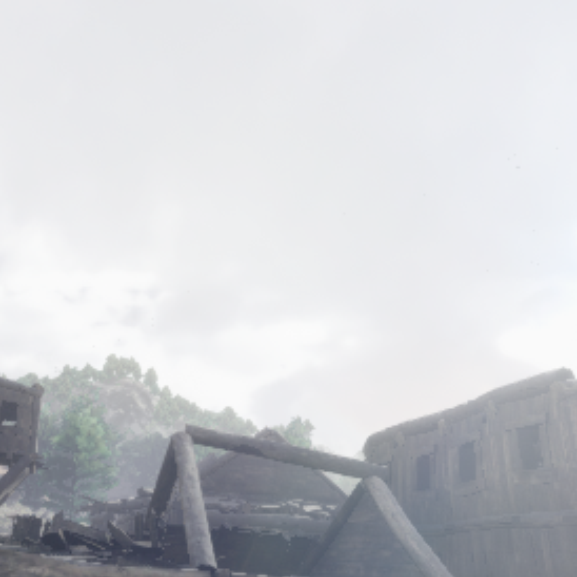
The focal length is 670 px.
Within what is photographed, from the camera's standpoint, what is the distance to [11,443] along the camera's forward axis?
27.3 meters

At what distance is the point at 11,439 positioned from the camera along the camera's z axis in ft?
89.8

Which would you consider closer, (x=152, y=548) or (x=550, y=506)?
(x=152, y=548)

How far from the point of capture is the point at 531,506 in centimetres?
1549

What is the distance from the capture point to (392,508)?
50.9 feet

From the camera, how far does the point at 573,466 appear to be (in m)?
14.5

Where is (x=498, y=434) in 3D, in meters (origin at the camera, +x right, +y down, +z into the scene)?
(4.81, 3.50, 16.85)

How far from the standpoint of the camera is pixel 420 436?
20178 millimetres

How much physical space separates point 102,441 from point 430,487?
104ft

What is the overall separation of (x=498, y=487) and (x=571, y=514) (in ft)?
7.99

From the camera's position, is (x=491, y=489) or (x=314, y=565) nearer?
(x=491, y=489)

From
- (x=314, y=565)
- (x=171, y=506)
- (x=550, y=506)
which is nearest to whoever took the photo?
(x=550, y=506)

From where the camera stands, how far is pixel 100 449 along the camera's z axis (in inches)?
1779

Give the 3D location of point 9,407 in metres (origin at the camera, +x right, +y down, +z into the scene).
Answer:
(-13.77, 5.92, 31.64)

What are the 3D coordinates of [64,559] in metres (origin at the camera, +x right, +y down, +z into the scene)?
(-3.56, 4.25, 10.29)

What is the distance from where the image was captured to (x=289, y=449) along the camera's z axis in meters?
16.7

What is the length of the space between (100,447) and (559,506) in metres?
36.3

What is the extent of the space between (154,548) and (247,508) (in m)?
14.4

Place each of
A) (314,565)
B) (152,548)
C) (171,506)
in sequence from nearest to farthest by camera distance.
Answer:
(152,548)
(314,565)
(171,506)

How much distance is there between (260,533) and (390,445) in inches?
207

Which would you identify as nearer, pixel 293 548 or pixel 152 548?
pixel 152 548

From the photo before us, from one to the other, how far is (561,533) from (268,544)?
25.0 feet

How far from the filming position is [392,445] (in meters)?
21.2
